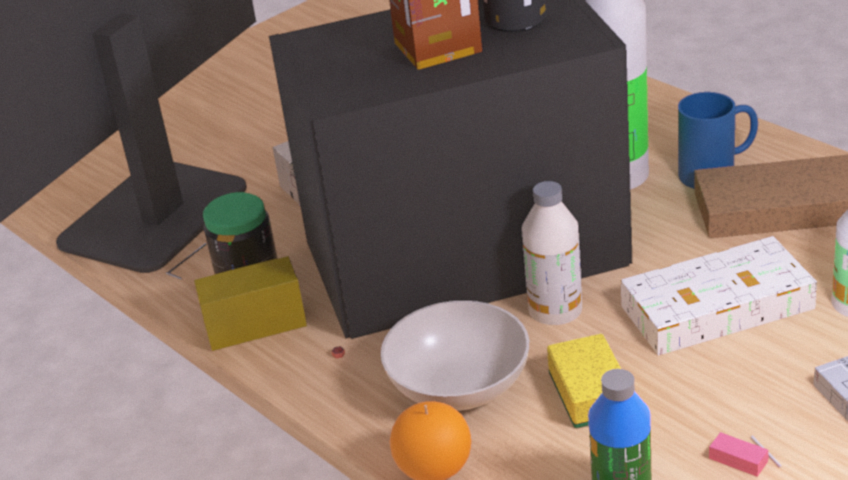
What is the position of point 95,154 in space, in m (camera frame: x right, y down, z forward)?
(-0.461, -0.120, 2.030)

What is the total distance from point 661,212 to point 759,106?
5.838 ft

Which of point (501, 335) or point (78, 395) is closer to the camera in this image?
point (501, 335)

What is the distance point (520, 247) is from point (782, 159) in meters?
0.420

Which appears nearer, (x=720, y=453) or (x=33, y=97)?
(x=720, y=453)

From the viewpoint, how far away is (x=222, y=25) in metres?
1.921

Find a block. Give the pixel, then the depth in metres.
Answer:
[738, 454], 1.394 metres

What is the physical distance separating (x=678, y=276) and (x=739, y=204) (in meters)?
0.161

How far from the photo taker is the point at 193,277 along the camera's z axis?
5.777 feet

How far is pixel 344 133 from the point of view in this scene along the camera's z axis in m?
1.484

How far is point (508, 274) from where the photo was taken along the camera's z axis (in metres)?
1.643

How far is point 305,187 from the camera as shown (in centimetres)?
164.8

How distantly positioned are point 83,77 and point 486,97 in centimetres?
50.8

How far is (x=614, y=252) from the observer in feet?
5.476

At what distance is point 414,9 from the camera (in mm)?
1492

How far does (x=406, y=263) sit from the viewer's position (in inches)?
62.77

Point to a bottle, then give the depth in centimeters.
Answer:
(552,258), 155.9 centimeters

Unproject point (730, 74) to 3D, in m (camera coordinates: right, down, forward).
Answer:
(0.760, -0.410, 3.588)
